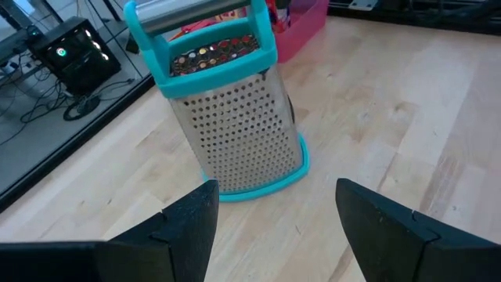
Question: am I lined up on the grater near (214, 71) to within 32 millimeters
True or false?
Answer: false

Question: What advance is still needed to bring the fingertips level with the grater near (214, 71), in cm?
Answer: 12.1 centimeters

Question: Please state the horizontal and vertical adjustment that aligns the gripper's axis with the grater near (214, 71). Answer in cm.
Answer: left 4.2 centimeters, up 4.0 centimeters

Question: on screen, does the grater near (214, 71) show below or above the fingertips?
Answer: above

